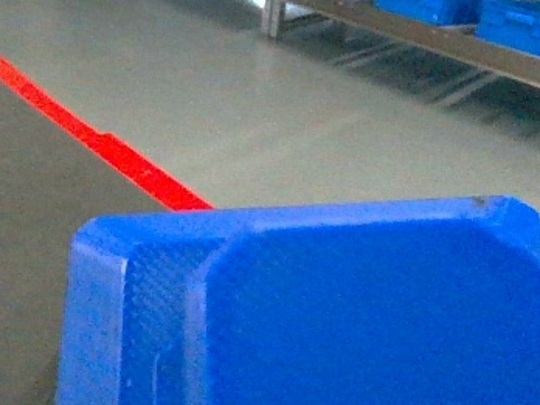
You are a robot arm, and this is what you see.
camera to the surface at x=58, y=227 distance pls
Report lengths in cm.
Roughly 52.7 cm from the viewpoint.
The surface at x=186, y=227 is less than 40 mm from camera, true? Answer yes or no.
no
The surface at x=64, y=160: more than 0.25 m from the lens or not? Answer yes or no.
yes
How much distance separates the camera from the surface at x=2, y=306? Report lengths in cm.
43.8 cm or so.
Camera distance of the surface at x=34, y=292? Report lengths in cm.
Roughly 45.5 cm from the viewpoint.
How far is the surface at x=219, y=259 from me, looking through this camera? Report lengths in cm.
Depth: 7.2 cm.
